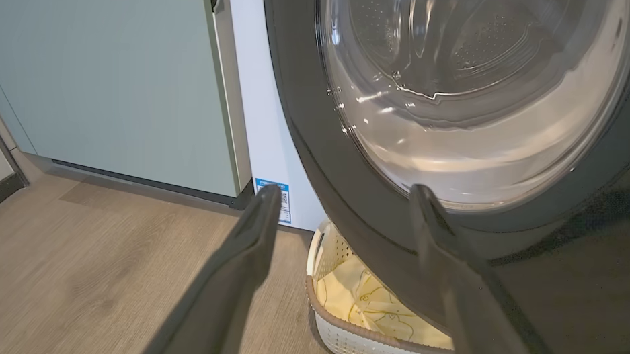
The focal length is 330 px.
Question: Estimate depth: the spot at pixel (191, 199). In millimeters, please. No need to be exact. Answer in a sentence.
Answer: The spot at pixel (191, 199) sits about 807 millimetres away.

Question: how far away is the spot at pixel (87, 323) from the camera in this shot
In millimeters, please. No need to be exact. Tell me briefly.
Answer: About 593 millimetres from the camera.

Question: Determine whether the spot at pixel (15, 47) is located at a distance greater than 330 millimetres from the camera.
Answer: Yes

